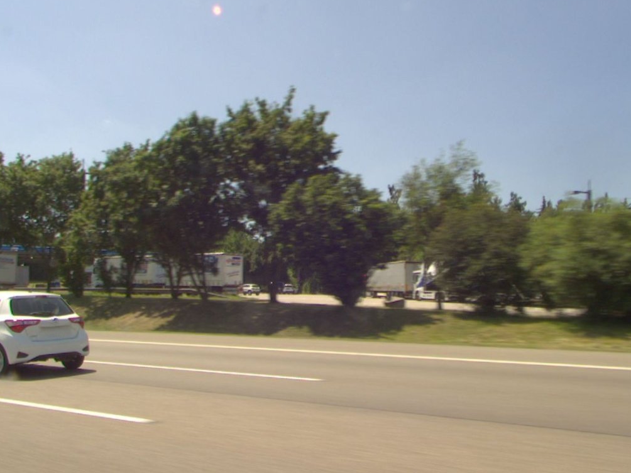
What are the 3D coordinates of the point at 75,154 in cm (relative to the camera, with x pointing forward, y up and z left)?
(4427, 555, 1699)

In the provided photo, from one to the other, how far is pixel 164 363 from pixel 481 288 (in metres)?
14.7

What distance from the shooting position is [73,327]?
10.2 m

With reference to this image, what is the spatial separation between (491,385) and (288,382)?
3.20 m

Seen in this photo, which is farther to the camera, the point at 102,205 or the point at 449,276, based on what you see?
the point at 102,205

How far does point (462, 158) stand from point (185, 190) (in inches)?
609

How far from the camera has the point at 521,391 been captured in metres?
8.97

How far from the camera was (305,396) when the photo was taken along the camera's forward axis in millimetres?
8627

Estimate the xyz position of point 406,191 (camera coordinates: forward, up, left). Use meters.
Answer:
(30.56, 2.12, -4.49)

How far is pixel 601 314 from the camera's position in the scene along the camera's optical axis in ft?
69.4

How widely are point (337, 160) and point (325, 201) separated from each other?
8.24m

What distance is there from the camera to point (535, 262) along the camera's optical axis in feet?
75.6

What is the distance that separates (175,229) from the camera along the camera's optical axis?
99.0ft

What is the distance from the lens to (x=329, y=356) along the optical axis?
1364 cm

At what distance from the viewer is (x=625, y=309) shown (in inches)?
805

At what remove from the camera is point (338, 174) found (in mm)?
31850

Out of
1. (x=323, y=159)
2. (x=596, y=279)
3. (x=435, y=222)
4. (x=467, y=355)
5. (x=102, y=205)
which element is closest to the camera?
(x=467, y=355)

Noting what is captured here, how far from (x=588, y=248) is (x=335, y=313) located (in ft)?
34.7

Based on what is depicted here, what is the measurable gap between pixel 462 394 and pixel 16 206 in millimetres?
39055

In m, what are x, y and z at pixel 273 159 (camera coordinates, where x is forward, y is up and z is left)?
(30.97, 3.64, 2.08)

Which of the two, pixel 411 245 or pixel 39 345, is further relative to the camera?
pixel 411 245

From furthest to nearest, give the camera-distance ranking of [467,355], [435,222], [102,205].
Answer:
[102,205] > [435,222] > [467,355]

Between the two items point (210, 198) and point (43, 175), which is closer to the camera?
point (210, 198)
